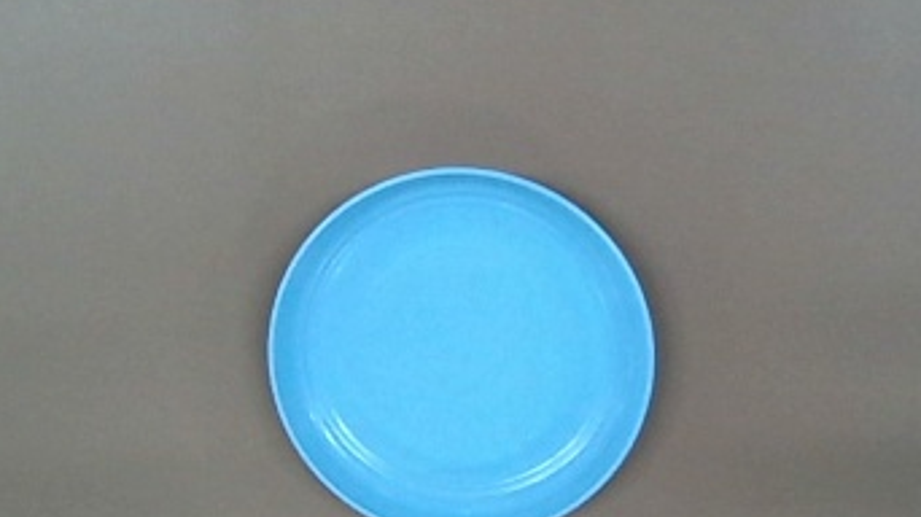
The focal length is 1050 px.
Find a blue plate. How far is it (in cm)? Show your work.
Location: (459, 321)
Edge pixels: (270, 354), (653, 354)
Size in pixels = 653 - 270 = 383 px
Actual size: about 19.9 cm
Distance = focal length * actual size / size in pixels = 1050 * 19.9 / 383 = 54.6 cm
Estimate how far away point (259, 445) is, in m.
0.578
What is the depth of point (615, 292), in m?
0.538
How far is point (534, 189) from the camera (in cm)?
52.2
